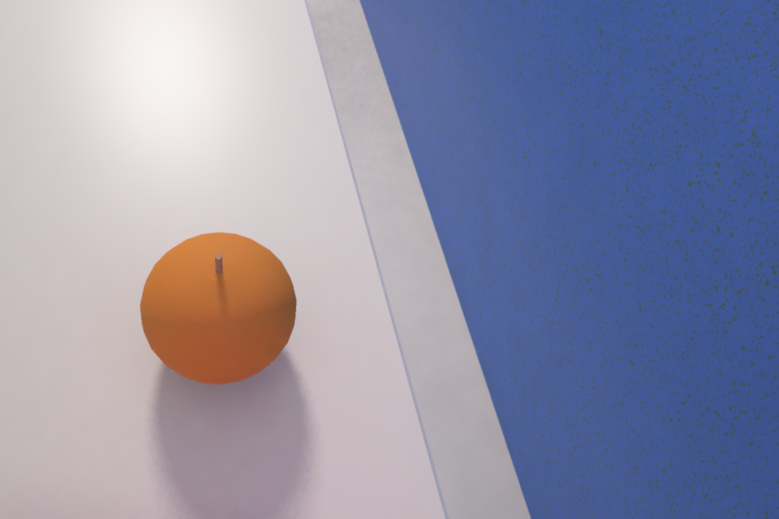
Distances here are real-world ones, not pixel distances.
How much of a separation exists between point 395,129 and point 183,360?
102.0 centimetres

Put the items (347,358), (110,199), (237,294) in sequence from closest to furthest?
(237,294) → (347,358) → (110,199)

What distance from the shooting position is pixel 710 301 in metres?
0.56

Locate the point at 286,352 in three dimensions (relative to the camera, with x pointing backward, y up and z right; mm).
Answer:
(-304, -40, -44)

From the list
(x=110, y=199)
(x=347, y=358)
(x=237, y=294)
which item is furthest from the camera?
(x=110, y=199)

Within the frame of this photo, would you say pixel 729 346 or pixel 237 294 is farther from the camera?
pixel 729 346

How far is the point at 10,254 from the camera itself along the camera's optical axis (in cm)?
30.5

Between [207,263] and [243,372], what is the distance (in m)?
0.04

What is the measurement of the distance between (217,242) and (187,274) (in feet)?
0.06

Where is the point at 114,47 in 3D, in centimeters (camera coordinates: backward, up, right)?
(-38.1, 11.5, -14.9)

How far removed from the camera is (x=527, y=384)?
87.7 centimetres

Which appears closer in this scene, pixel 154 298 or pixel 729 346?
pixel 154 298

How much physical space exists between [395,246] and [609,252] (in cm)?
46.9

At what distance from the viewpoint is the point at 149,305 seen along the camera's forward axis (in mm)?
258

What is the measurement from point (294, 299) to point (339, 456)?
6.6 cm

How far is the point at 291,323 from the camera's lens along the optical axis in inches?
10.83

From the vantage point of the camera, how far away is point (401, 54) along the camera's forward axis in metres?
1.20

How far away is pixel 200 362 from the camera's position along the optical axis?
25.6cm

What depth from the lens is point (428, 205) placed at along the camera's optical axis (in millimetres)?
1155

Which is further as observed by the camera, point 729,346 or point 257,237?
point 729,346

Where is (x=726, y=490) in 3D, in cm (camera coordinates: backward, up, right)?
(-56.0, -18.4, 26.8)

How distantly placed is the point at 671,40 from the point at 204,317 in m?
0.47

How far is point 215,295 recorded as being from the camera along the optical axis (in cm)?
25.2
